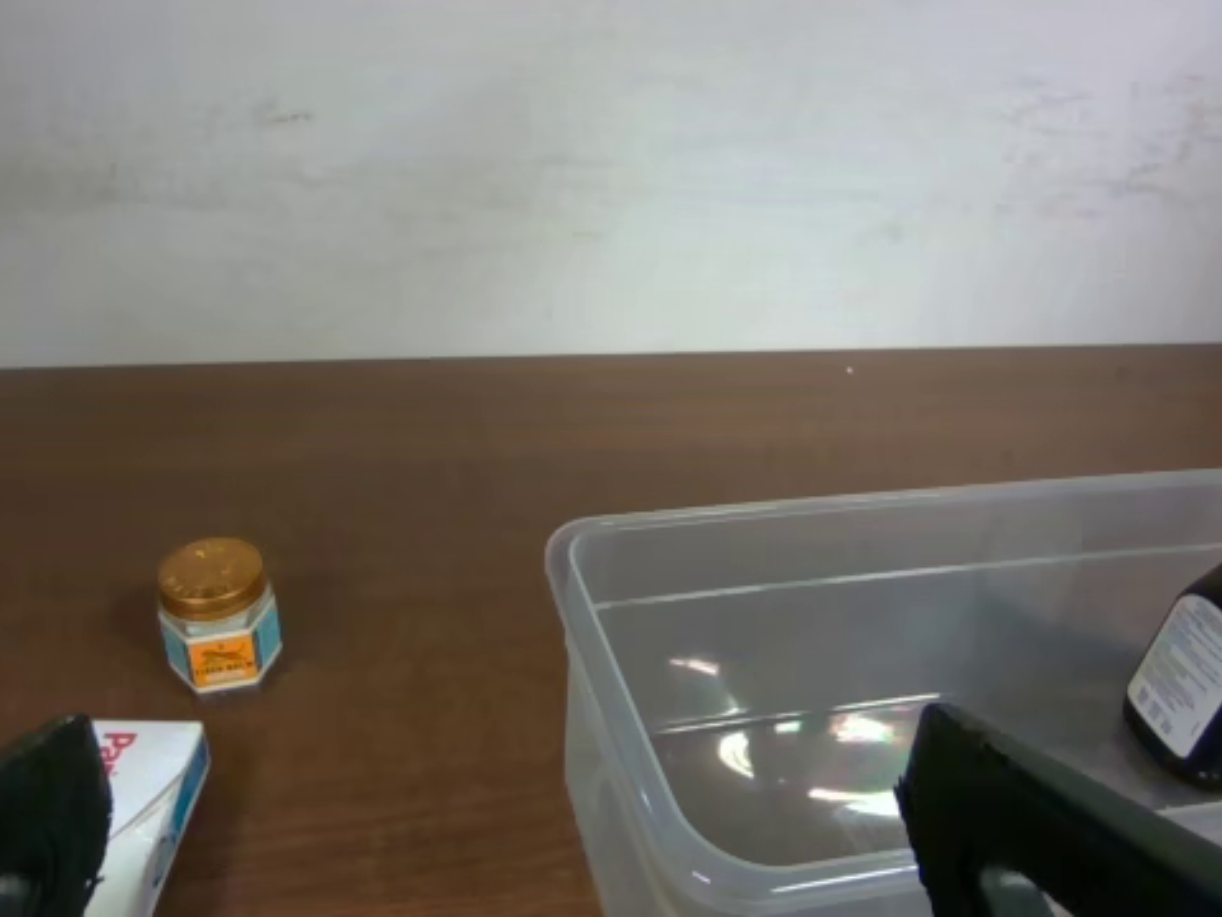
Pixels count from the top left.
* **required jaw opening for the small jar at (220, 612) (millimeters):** 42
